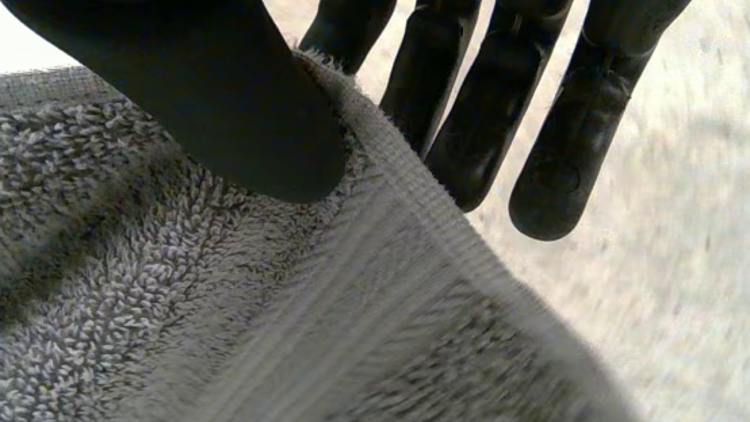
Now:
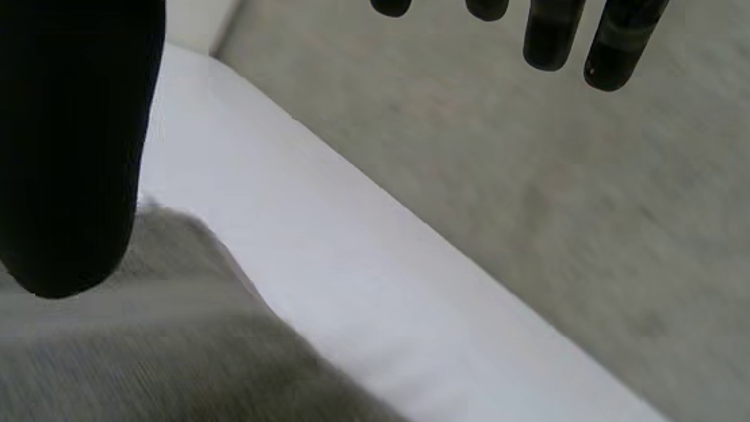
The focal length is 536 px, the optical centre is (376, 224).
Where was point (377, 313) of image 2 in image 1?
out of view
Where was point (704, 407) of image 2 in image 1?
out of view
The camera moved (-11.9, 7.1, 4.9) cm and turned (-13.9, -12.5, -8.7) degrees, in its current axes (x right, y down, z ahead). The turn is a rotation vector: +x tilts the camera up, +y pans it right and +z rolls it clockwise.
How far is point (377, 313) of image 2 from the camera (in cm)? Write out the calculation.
Same point in image 1: out of view, so can't triangulate
Estimated depth: about 41.8 cm
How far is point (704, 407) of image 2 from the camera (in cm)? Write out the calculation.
Same point in image 1: out of view, so can't triangulate
Estimated depth: about 55.5 cm
